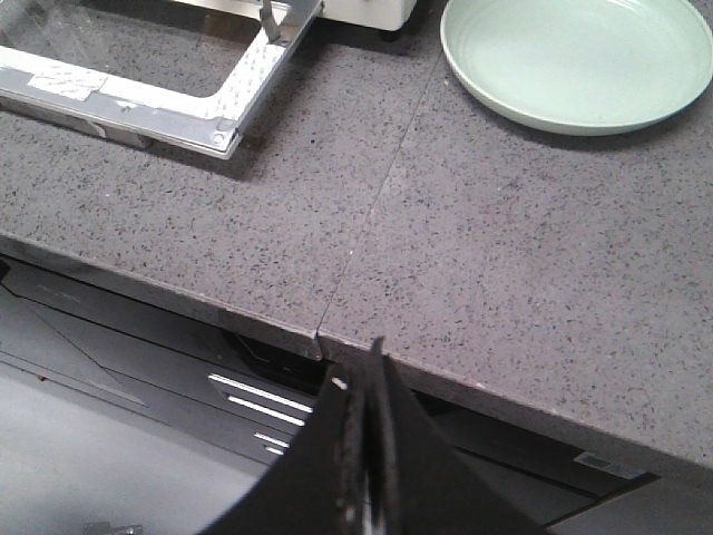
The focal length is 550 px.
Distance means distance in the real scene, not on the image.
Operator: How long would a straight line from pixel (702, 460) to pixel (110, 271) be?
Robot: 34.9 cm
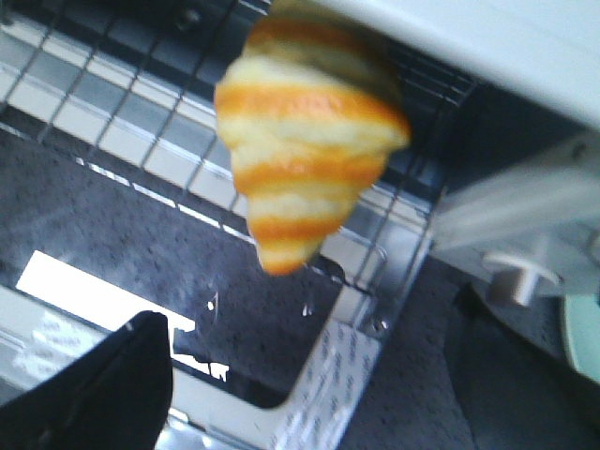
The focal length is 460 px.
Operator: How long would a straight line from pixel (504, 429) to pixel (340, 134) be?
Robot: 11.6 cm
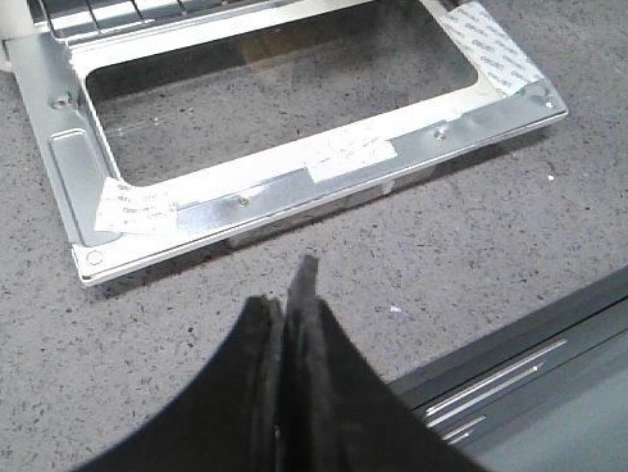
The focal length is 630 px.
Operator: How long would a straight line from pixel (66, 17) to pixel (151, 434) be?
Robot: 35.0 cm
